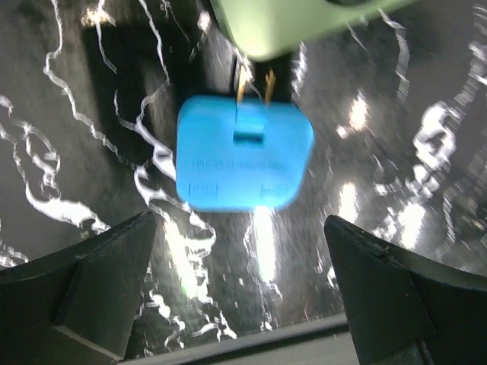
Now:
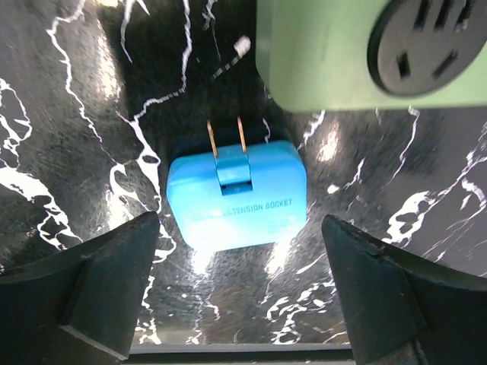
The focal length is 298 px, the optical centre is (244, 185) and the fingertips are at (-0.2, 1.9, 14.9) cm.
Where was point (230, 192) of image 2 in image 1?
[241, 145]
